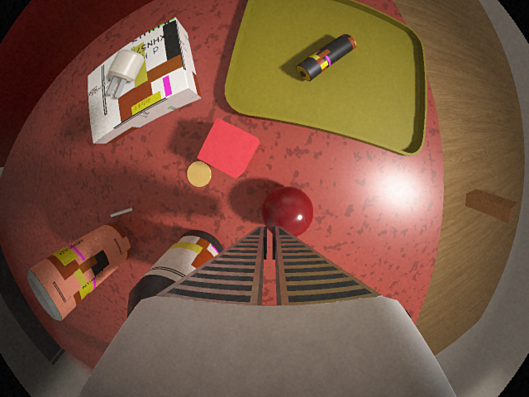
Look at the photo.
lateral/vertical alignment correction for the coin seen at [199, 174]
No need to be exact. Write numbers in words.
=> Left by six centimetres, up by four centimetres
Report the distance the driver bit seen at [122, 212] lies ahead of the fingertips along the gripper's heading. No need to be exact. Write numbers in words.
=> Four centimetres
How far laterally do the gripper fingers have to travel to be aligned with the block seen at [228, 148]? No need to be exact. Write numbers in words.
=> Left by three centimetres
